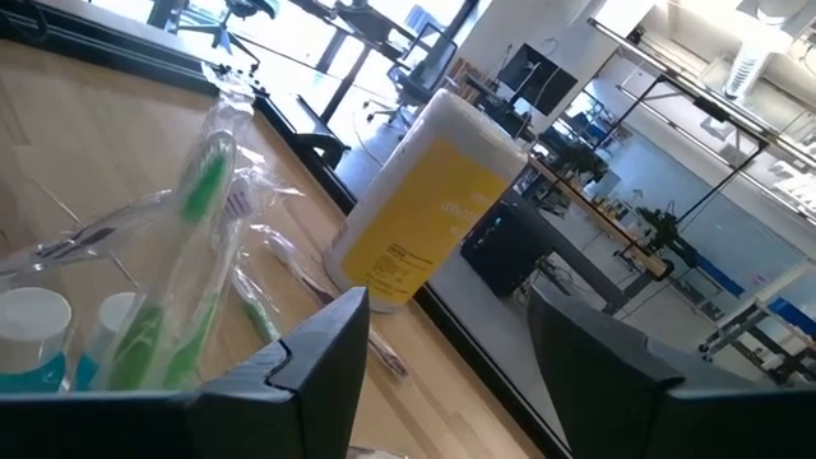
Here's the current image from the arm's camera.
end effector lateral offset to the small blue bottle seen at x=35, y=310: Left by 14cm.
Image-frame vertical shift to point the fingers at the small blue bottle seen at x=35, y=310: Down.
